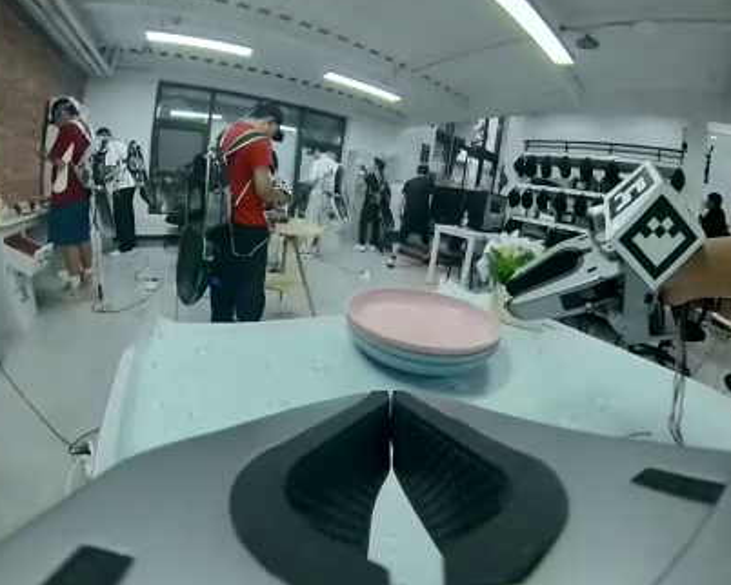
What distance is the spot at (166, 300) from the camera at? Approximately 7.1 ft
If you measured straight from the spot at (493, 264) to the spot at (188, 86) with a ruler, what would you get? Approximately 17.8 ft
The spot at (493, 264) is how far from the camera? Approximately 1.8 ft
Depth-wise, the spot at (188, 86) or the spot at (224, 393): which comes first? The spot at (224, 393)
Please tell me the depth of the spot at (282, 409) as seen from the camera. Approximately 0.9 ft
